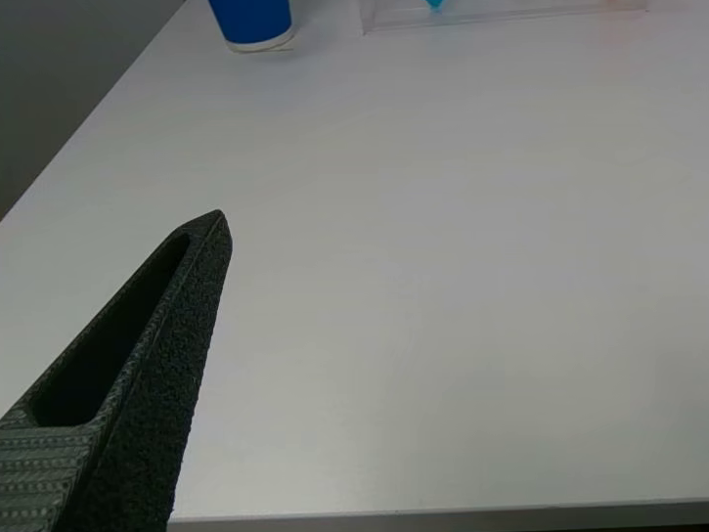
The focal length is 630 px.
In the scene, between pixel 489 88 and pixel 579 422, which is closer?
pixel 579 422

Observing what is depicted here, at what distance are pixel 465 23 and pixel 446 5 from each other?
0.115 feet

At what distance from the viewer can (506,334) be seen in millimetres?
270

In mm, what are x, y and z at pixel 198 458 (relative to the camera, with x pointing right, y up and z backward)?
(-60, -75, -258)

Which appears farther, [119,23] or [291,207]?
[119,23]

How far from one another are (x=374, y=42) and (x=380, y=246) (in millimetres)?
255

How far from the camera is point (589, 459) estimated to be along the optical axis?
0.726 feet

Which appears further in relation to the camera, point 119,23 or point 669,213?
point 119,23

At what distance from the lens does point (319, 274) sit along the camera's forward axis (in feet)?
1.05

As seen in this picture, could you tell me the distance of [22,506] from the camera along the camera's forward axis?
0.233 feet

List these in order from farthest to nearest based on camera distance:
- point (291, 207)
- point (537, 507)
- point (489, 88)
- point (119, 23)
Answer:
point (119, 23) > point (489, 88) > point (291, 207) > point (537, 507)

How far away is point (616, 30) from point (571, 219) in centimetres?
23.6

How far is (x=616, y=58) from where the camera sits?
1.413ft

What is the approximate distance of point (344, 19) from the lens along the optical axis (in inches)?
22.18

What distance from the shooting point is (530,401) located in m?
0.24

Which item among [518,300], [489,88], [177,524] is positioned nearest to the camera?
[177,524]

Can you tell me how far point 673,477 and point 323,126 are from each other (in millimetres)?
304

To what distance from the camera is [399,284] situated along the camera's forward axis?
0.30 meters

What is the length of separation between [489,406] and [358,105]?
0.26 metres

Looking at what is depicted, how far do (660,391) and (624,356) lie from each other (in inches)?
0.81

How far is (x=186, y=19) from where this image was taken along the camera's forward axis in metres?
0.62

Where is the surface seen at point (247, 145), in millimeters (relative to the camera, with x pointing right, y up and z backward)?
(-68, 80, -425)

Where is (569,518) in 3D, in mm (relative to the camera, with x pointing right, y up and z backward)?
(75, -88, -214)
